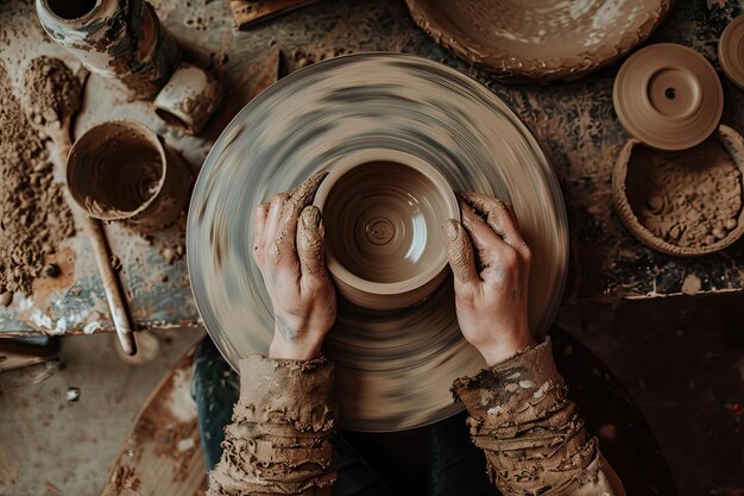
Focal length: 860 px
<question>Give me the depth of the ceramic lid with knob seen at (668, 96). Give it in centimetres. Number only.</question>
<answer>77.9</answer>
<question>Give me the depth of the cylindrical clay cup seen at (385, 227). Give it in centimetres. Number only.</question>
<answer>71.2</answer>
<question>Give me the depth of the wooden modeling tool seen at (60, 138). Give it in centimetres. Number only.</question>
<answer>81.3</answer>
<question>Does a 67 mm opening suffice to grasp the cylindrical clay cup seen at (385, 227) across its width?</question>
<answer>no</answer>
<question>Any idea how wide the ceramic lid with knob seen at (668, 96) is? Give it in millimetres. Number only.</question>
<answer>101</answer>
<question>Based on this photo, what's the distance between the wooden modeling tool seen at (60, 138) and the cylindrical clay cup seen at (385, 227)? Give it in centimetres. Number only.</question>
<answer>33.4</answer>
